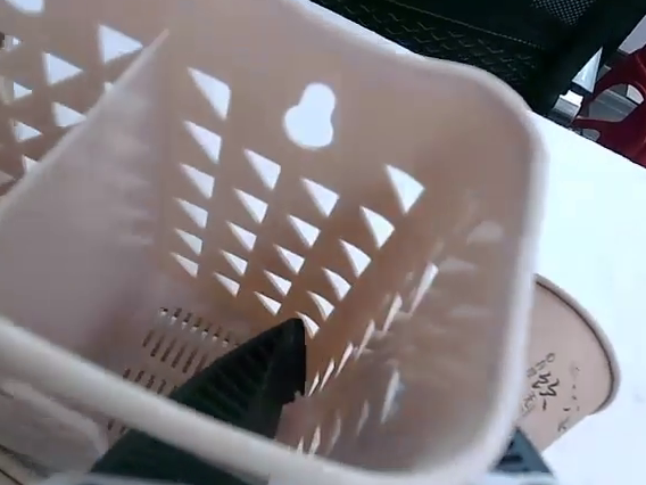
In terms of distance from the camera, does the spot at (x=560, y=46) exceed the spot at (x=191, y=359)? yes
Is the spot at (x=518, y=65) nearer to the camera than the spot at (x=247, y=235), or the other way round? spot at (x=247, y=235)
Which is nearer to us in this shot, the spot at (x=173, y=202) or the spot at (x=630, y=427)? spot at (x=173, y=202)
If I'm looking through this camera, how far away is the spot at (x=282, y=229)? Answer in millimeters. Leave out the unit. 173
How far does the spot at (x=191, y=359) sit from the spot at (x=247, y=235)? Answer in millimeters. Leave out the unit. 53
